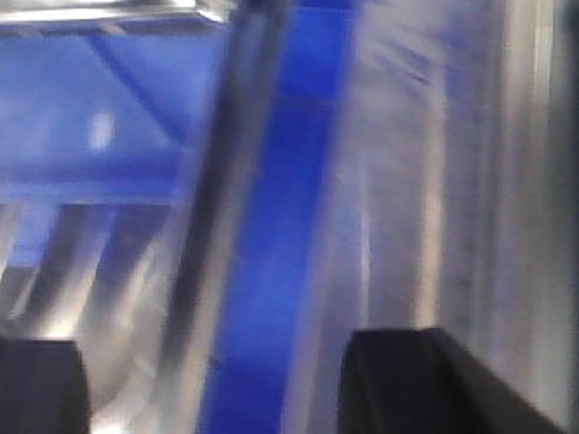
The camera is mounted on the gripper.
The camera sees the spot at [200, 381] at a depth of 0.27 meters.
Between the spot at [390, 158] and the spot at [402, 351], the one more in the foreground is the spot at [402, 351].
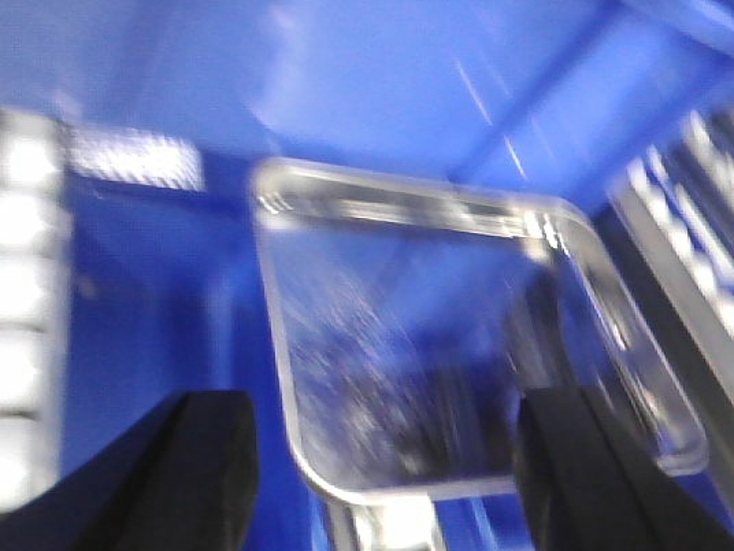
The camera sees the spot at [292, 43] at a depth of 0.30 meters.
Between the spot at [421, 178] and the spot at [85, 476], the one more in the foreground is the spot at [85, 476].
